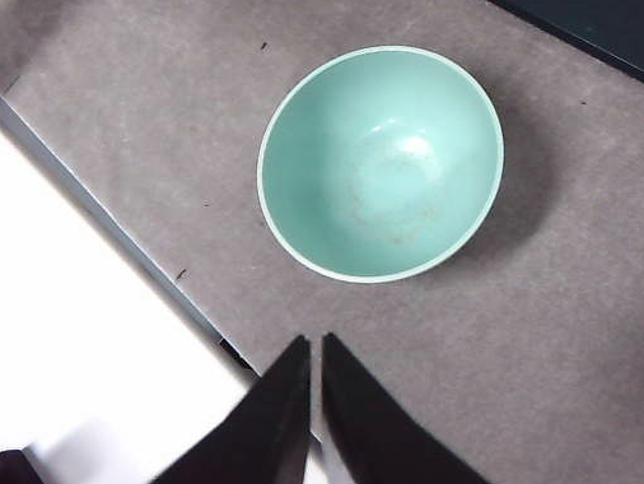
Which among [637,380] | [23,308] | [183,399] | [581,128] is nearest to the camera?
[637,380]

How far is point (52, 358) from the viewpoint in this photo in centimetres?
37.0

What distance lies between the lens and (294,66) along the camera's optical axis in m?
0.364

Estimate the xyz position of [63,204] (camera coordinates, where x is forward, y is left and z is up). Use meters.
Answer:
(0.395, 0.179, 0.026)

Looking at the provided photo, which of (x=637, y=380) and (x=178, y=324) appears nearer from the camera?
(x=637, y=380)

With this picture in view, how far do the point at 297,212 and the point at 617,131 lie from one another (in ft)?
0.559

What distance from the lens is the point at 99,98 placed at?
407 mm

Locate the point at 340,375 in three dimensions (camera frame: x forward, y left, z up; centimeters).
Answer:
(10.1, -0.3, -2.3)

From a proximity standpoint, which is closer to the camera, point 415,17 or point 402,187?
point 402,187

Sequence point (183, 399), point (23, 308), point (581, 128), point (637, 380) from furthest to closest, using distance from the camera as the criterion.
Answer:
point (23, 308) → point (183, 399) → point (581, 128) → point (637, 380)

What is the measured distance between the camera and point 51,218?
0.396 meters

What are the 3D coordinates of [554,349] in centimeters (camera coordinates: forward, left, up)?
(28.4, -11.3, -5.2)

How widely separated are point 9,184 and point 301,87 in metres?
0.250

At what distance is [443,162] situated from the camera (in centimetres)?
31.2

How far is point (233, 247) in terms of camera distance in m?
0.350

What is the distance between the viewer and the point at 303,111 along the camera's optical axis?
30.4 centimetres

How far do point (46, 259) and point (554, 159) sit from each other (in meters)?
0.325

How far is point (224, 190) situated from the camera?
36.0 cm

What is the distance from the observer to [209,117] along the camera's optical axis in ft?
1.231

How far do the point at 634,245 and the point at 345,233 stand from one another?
0.144 m

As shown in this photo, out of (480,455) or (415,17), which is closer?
(480,455)

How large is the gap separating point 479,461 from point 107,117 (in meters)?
0.321

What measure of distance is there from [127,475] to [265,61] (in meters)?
0.266
